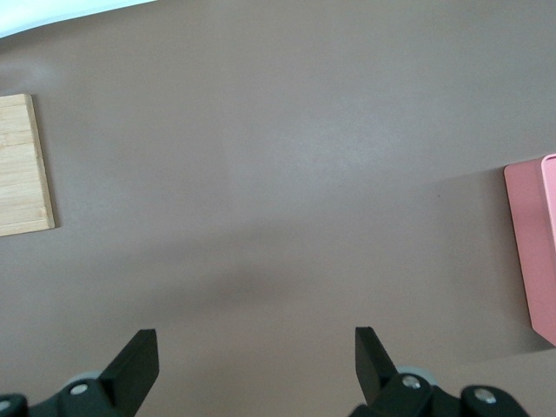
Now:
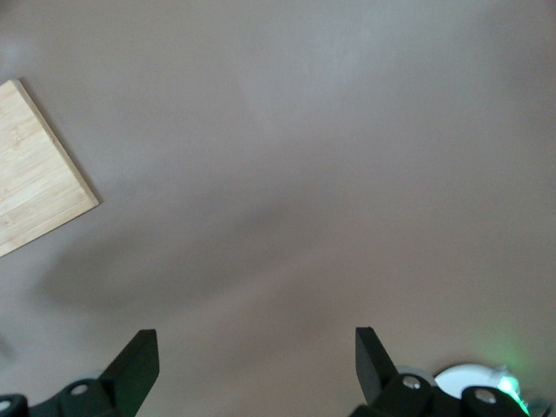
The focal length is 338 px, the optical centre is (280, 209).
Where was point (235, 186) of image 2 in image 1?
[192, 253]
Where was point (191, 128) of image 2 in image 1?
[171, 189]
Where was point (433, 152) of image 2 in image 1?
[373, 279]
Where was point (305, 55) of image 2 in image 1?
[290, 164]
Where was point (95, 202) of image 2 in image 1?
[51, 225]
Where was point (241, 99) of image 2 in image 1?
[225, 181]
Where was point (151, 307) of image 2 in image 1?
[61, 348]
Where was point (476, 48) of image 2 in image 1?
[425, 206]
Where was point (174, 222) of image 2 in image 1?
[121, 268]
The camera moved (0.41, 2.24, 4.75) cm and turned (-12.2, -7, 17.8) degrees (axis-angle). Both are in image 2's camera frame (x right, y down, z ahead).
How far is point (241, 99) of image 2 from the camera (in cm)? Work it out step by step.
Match in image 1: (225, 181)
Lens distortion: small
Corrected for the turn = (225, 181) rotated by (12.2, 7, -17.8) degrees = (248, 121)
Shift in y = 121 - 99 = 22 px
Pixels from centre = 121 - 209 = -88 px
Depth = (focal length * move down - pixels from centre * move ahead) / shift = (338 * 2.24 - (-88) * 4.75) / 22 = (757.12 - (-418)) / 22 = 1175.12 / 22 = 53.4 cm
